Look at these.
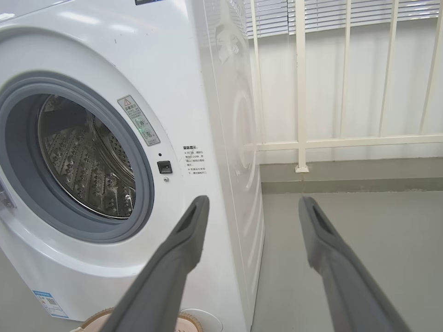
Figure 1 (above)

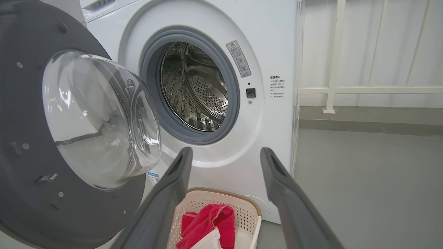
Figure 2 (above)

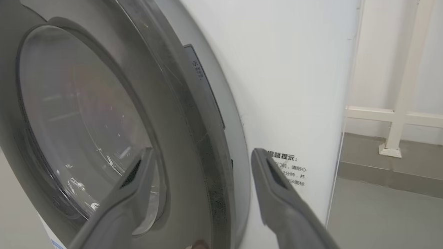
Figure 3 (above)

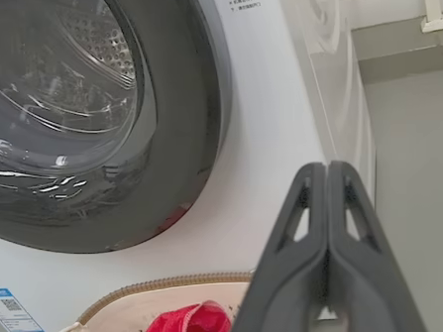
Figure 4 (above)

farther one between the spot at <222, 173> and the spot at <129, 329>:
spot at <129, 329>
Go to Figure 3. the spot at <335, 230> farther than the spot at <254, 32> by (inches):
22.5
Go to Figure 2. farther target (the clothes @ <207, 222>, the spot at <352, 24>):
spot at <352, 24>
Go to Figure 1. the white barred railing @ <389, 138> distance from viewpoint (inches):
40.1
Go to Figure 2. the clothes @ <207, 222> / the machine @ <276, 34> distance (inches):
19.2
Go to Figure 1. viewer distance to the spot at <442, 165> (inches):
40.4
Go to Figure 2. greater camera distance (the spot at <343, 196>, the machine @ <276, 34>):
spot at <343, 196>
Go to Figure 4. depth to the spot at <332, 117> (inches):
21.3
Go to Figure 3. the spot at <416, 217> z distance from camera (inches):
31.3
